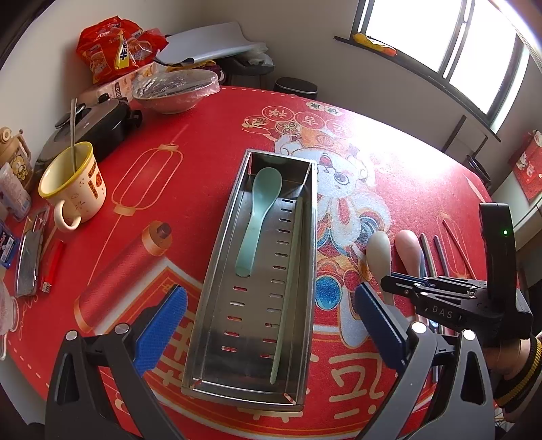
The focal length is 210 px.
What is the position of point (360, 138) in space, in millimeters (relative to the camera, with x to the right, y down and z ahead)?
(208, -198, 413)

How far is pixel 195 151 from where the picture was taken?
31.6cm

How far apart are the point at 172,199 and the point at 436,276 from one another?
1.304 feet

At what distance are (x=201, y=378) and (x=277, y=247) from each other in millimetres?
164

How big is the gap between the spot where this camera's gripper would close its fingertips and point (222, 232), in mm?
82

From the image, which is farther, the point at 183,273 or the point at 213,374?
the point at 183,273

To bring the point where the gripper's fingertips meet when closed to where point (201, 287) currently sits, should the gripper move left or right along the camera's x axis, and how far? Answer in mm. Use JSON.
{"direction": "left", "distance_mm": 70}

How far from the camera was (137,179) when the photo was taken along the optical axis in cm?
26.9

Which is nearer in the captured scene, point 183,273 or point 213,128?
point 183,273

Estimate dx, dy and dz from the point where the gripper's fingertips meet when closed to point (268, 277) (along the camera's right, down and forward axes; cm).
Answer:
(-0.1, 2.0, 8.6)

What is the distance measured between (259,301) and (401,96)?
1.392 m

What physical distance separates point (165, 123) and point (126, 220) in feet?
0.800

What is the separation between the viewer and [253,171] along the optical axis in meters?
0.289

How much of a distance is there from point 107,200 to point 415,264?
1.464 ft

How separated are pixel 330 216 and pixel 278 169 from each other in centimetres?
9.6

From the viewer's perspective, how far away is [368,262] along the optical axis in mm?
235

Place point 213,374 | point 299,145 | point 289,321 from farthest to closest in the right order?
point 299,145, point 289,321, point 213,374

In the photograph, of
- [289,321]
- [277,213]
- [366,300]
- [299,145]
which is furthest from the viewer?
[299,145]

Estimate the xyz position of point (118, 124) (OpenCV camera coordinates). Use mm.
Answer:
(-289, -193, 286)

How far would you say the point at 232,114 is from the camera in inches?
15.56

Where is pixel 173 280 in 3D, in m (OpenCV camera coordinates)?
(-0.102, 0.059, 0.201)

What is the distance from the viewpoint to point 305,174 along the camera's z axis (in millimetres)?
281

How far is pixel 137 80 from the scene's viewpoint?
0.421 m

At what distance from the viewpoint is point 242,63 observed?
74.8 cm

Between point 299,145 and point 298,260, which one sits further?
point 299,145

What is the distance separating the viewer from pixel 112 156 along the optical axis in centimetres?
29.4

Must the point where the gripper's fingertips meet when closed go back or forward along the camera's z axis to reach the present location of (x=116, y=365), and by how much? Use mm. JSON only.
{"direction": "back", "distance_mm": 86}
